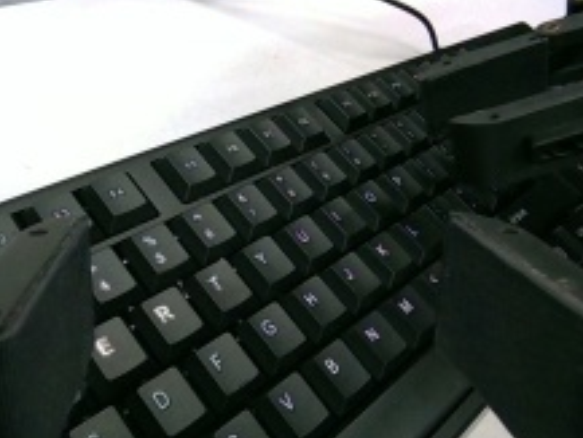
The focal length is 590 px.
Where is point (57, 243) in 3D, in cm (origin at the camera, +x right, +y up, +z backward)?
(-3.5, -0.4, -8.5)

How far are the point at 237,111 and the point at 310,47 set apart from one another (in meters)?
0.079

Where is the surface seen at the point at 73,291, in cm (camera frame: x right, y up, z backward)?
(-3.4, -1.1, -8.8)

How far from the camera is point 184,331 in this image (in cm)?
15.3

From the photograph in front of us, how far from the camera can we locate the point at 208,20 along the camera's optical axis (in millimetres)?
291

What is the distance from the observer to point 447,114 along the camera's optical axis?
0.209m

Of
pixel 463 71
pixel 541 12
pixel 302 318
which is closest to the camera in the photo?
pixel 302 318

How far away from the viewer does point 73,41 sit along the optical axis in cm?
24.1

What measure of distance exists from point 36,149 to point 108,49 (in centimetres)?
7.0

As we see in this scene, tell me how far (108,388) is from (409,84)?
20.0 centimetres

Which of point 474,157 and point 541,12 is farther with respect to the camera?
point 541,12

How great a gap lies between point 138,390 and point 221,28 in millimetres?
206

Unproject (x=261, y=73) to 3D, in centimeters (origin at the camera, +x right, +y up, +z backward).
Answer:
(-1.5, 7.0, -28.0)

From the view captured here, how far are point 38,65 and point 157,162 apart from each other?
81 millimetres

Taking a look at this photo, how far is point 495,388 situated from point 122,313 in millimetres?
98

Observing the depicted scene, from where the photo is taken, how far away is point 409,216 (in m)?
0.220

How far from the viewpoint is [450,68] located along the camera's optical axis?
7.91 inches

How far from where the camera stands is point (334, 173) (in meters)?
0.217

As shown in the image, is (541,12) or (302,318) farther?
(541,12)

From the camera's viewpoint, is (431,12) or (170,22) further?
(431,12)

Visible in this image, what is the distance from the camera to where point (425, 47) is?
35.5cm

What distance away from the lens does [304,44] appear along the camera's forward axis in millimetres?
310

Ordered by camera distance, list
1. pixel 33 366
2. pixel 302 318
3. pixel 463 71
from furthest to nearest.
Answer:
pixel 463 71, pixel 302 318, pixel 33 366
